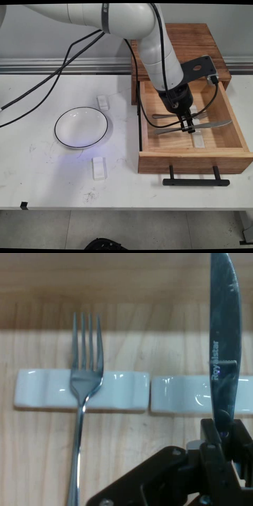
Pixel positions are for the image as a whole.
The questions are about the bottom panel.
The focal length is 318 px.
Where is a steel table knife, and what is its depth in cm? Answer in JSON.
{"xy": [223, 342], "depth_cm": 17.1}
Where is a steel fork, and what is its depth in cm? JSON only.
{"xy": [84, 385], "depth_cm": 26.7}
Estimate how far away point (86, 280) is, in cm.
25.7
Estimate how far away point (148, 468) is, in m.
0.119
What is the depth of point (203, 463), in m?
0.121
